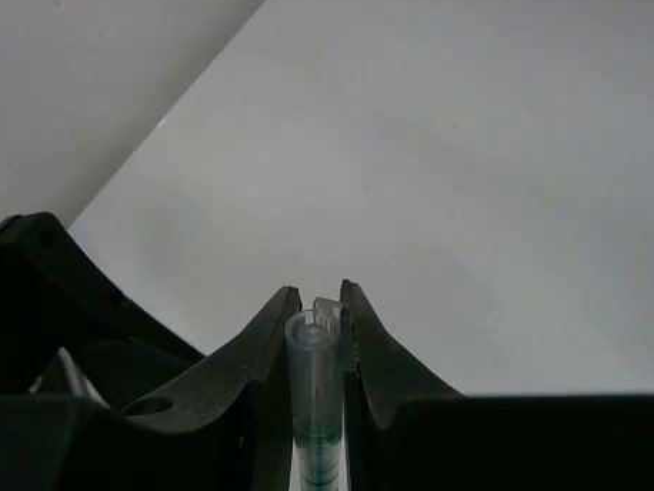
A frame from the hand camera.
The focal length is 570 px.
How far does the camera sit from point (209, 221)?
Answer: 0.588 metres
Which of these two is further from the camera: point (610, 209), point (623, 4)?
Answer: Point (623, 4)
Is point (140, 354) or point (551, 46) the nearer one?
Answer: Point (140, 354)
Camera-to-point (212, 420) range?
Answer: 0.063 metres
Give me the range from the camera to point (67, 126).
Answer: 0.732 metres
